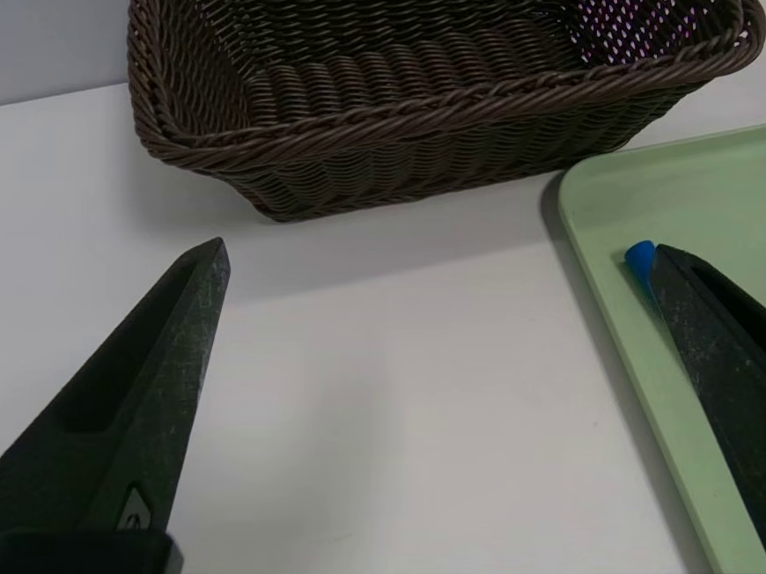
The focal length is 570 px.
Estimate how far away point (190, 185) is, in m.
0.366
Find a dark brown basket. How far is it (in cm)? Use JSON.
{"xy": [356, 82], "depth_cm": 38.3}
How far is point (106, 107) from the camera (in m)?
0.411
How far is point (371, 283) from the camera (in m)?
0.317
